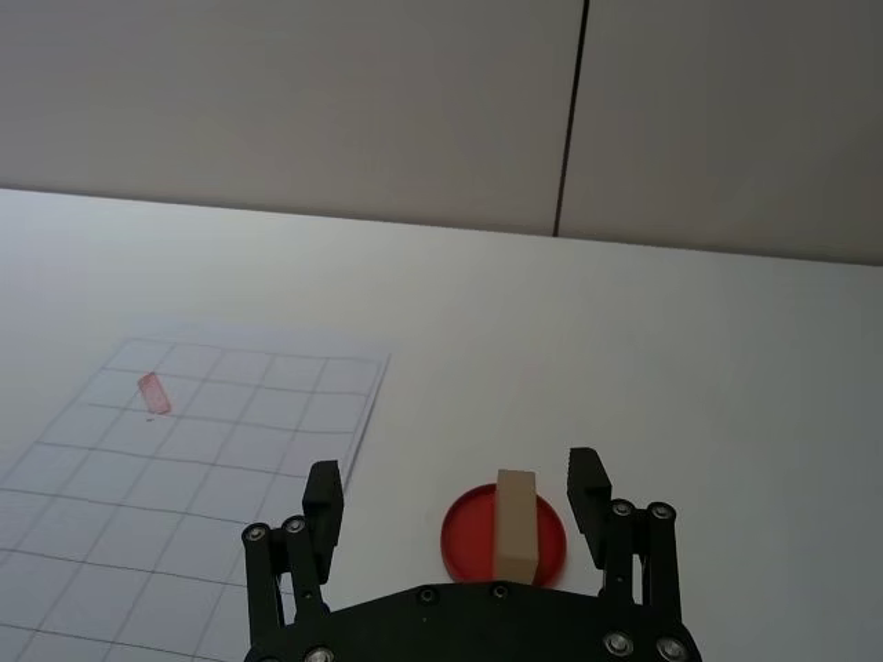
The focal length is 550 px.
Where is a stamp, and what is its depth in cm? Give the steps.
Position in the image: (513, 524)
Edge pixels: (494, 526), (537, 526)
Size in pixels = 537 - 494 = 43 px
Real size: about 1.9 cm
Depth = focal length * real size / size in pixels = 550 * 1.9 / 43 = 24.3 cm
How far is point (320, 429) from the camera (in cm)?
34.3
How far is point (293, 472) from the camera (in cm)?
31.9
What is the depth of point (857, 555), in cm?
28.2
